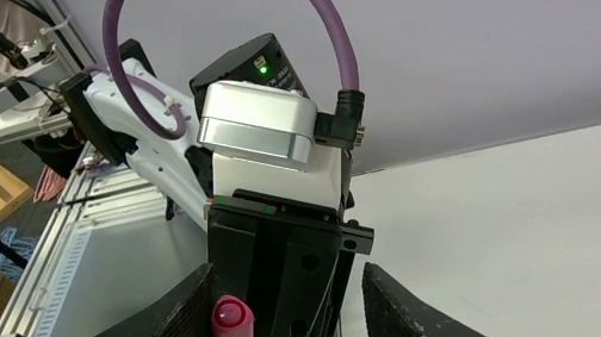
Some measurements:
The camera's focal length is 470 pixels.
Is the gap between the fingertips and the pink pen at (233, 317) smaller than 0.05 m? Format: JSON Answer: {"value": true}
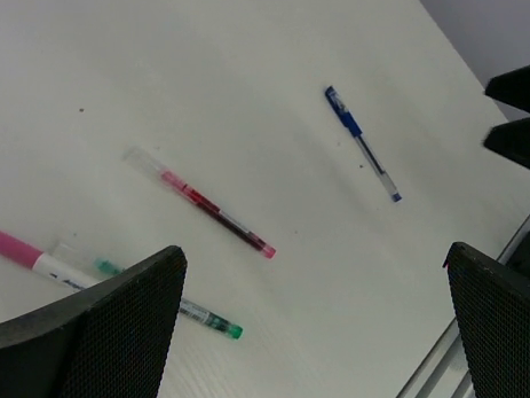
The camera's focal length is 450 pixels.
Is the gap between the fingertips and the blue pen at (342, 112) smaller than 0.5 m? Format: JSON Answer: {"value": true}
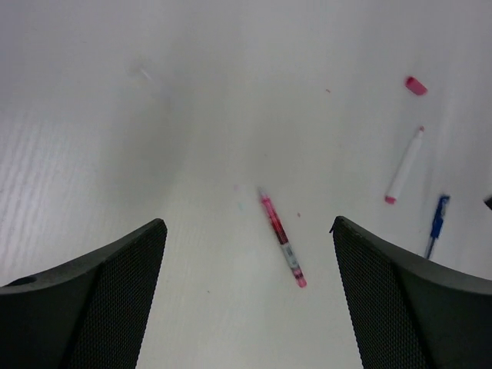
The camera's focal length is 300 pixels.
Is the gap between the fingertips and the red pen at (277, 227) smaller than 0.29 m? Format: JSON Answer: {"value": true}
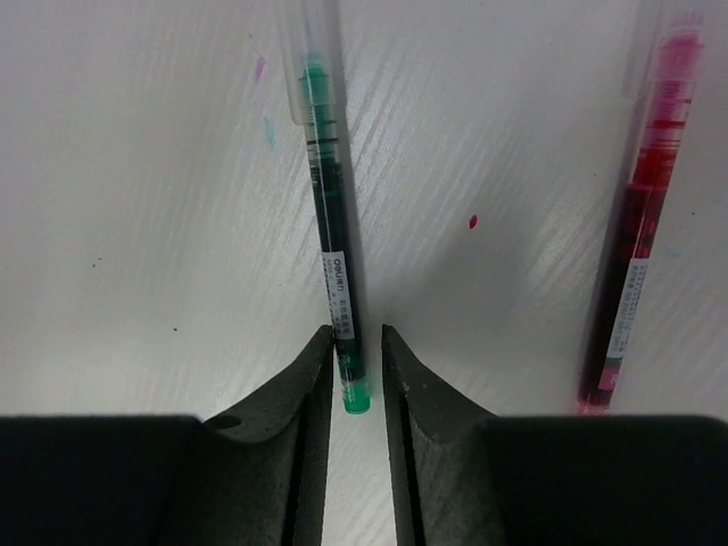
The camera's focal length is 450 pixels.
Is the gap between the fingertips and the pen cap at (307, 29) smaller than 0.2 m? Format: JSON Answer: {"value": true}
